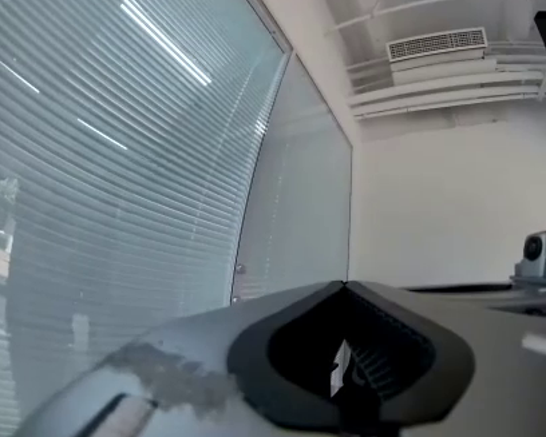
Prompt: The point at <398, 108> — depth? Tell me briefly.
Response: Looks like 165.4 centimeters.

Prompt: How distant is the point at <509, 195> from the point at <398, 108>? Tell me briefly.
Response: Best guess: 153.6 centimeters.

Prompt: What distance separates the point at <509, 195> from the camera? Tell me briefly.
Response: Roughly 110.0 centimeters.

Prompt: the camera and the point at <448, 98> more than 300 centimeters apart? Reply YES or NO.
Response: NO

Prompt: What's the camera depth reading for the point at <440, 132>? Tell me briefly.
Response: It's roughly 160.9 centimeters from the lens.

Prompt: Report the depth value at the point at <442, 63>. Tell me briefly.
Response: Estimated at 111.3 centimeters.

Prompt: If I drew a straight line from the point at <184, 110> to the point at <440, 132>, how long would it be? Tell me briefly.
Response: About 247.1 centimeters.

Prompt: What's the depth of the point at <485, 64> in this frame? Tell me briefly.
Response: Maybe 85.6 centimeters.

